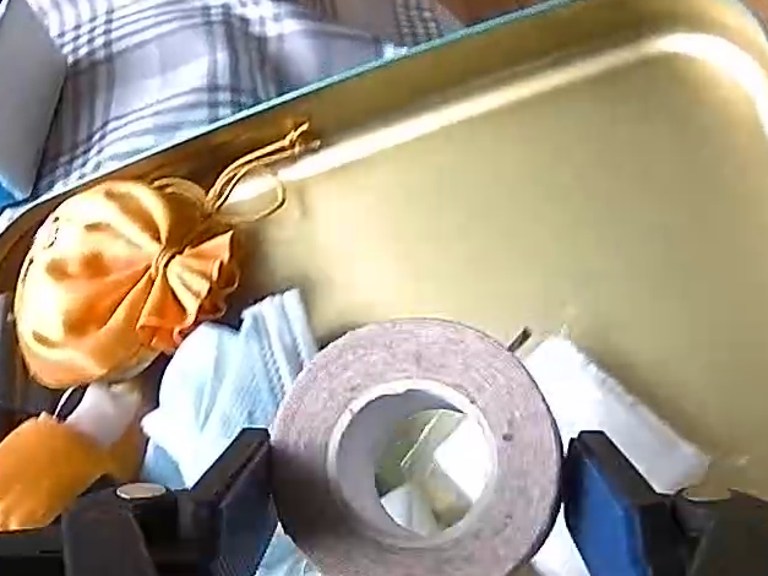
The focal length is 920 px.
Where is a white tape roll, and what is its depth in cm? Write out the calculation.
Position in the image: (376, 376)
Opposite edges: (296, 541), (533, 383)
Apparent size = sqrt((533 - 296)**2 + (541 - 383)**2) = 285 px
Real size ~ 4.2 cm
Depth = focal length * real size / apparent size = 920 * 4.2 / 285 = 13.6 cm
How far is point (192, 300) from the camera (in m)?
0.282
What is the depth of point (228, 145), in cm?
32.0
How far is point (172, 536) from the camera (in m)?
0.099
